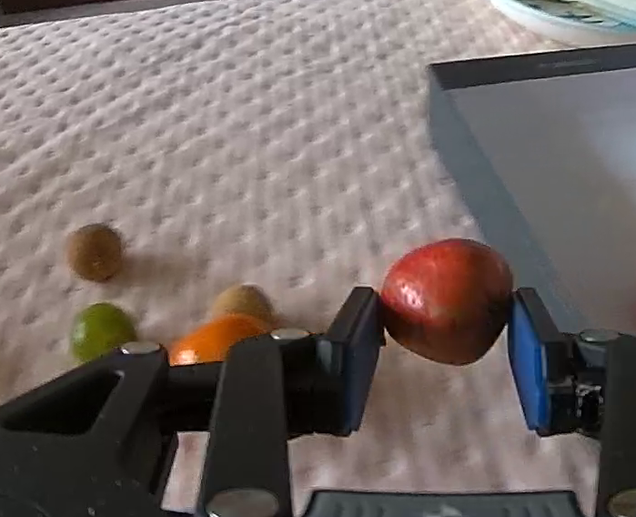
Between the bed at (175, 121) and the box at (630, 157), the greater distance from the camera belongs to the bed.
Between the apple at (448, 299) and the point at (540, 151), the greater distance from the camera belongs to the point at (540, 151).
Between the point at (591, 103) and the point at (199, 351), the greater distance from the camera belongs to the point at (591, 103).
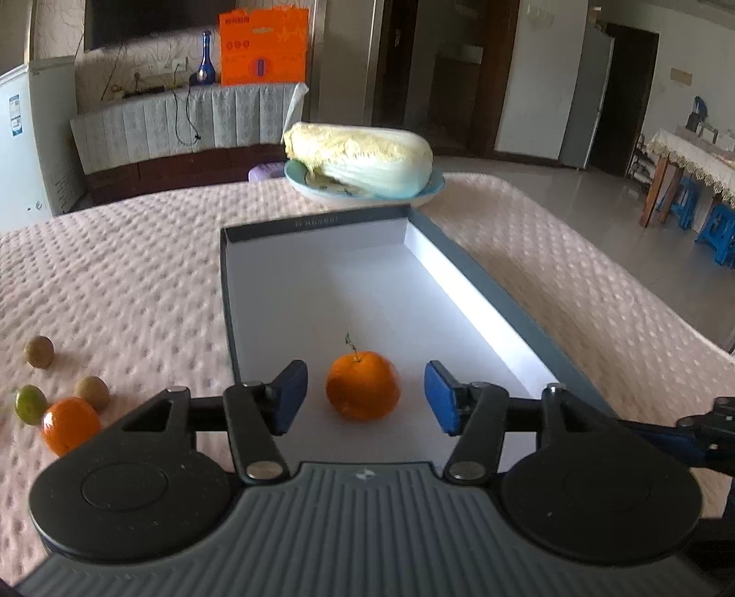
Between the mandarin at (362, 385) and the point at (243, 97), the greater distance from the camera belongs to the point at (243, 97).
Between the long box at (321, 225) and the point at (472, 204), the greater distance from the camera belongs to the point at (472, 204).
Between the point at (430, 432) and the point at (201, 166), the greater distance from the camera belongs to the point at (201, 166).
